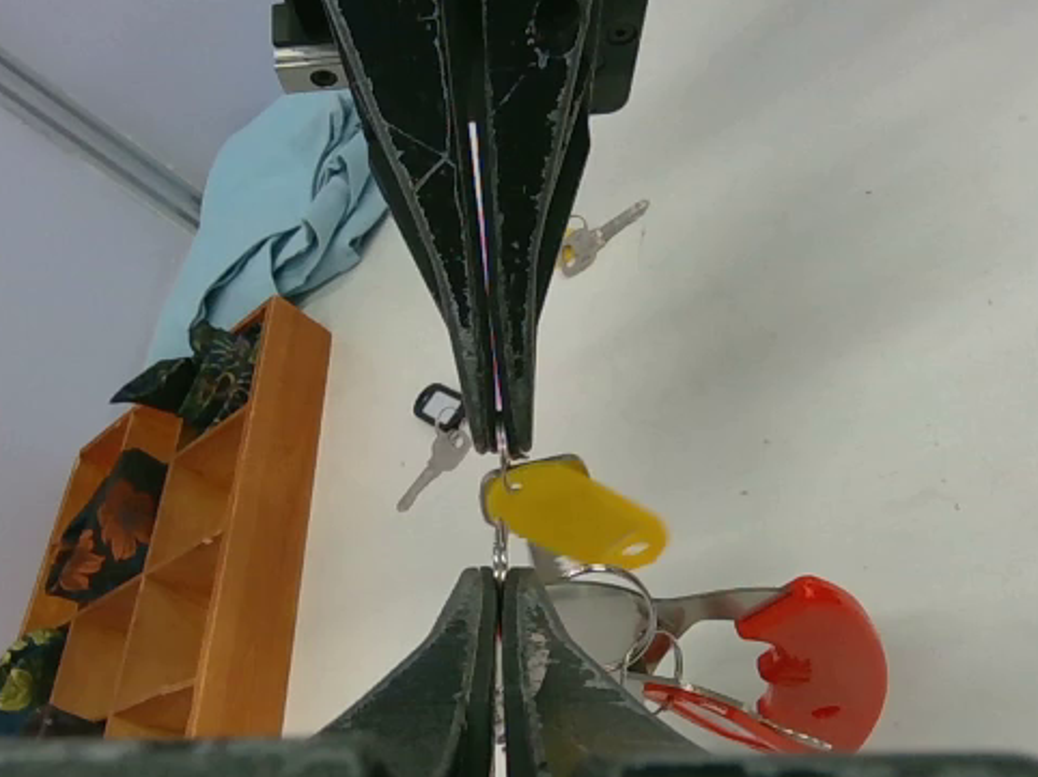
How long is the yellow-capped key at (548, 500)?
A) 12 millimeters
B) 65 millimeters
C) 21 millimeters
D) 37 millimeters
D
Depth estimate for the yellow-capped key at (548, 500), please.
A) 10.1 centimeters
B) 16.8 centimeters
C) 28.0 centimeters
B
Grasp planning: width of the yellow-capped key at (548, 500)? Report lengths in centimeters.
1.6 centimeters
